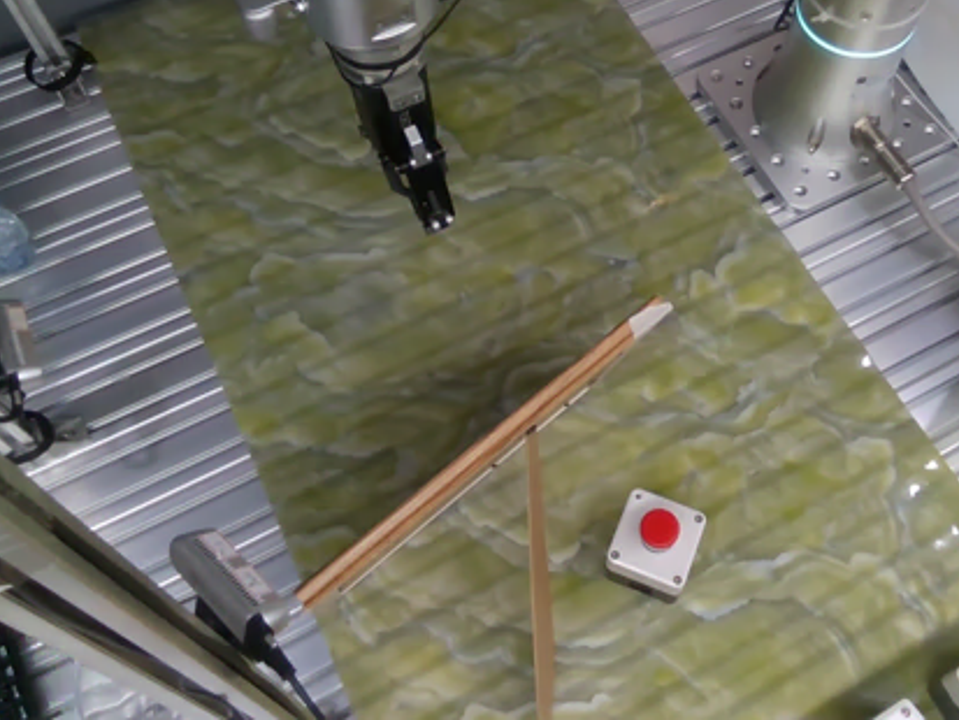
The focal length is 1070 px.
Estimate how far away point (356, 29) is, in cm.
72.0
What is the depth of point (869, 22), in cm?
103.9
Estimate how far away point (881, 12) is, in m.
1.028
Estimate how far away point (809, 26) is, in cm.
108.9
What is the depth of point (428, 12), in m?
0.744
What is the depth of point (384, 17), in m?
0.715
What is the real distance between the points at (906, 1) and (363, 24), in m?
0.555
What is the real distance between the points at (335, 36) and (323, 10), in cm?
2.4
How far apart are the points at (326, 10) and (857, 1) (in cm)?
53.8
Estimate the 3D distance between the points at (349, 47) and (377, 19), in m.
0.035
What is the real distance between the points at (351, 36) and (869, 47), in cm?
56.4
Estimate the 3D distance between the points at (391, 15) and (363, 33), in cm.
2.4
